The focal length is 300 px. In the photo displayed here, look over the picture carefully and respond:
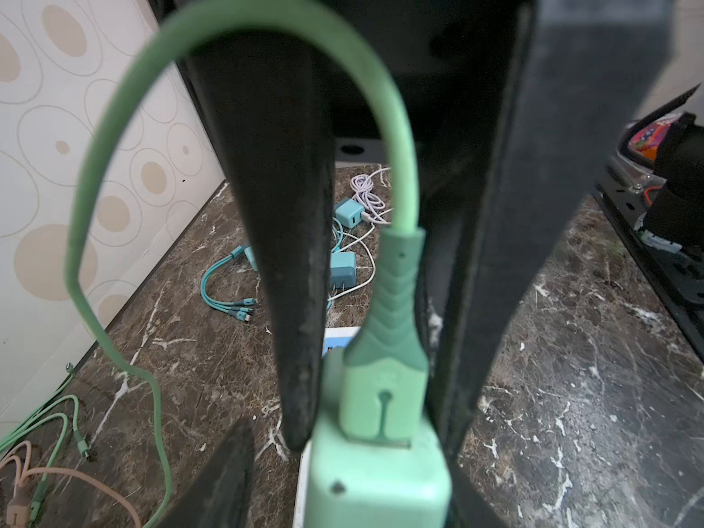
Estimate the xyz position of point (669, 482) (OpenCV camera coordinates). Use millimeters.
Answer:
(236, 153, 239)

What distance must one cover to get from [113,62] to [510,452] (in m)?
0.751

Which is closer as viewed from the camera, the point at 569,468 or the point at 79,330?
the point at 569,468

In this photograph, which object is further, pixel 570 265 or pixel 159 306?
pixel 159 306

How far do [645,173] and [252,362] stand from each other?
2.033 feet

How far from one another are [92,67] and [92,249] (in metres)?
0.274

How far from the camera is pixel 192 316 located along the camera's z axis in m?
0.420

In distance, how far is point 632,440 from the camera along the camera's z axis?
259 mm

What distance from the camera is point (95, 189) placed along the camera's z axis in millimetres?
68

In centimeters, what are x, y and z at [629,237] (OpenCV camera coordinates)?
(35.0, -3.2, 40.2)

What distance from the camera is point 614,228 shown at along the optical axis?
1.376 feet

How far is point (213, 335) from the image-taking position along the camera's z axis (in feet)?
1.284

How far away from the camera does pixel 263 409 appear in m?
0.314

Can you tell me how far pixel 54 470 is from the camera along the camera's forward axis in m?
0.295

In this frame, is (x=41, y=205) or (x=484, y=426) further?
(x=41, y=205)

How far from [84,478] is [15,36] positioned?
51.7cm

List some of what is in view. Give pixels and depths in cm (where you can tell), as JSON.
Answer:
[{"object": "cable", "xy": [84, 203]}, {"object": "mint plug", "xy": [378, 485], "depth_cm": 5.5}]

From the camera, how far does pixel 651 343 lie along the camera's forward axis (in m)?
0.311
